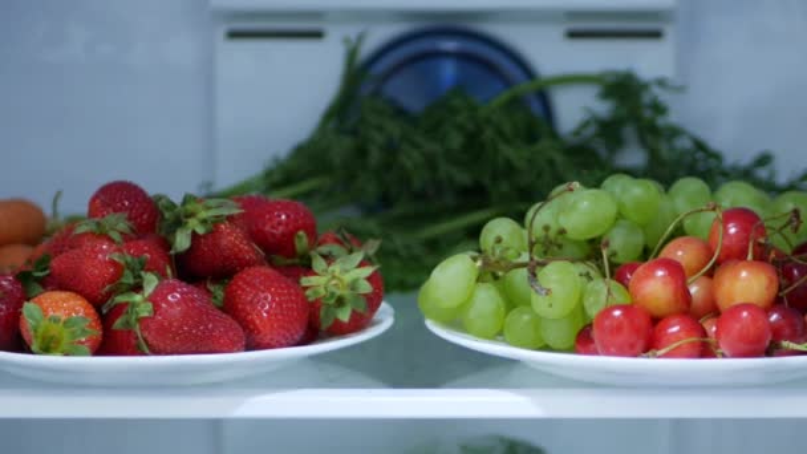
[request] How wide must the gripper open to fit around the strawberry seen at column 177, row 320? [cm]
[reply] 2.7 cm
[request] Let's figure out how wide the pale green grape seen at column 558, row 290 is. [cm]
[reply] 1.7 cm
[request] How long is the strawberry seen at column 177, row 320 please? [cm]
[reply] 5.0 cm
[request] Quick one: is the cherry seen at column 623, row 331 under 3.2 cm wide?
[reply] Yes
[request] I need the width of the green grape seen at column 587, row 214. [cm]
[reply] 2.0 cm
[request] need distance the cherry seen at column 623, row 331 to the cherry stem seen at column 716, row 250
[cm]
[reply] 7.3 cm
